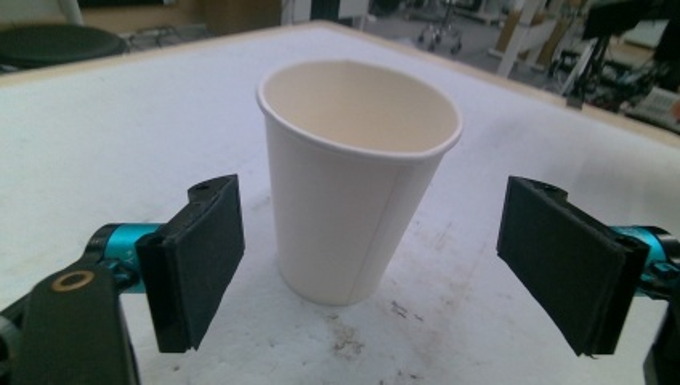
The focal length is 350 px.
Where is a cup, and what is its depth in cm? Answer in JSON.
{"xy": [358, 180], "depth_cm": 10.6}
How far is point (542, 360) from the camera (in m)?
0.15
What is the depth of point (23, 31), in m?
0.91
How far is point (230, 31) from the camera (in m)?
2.29
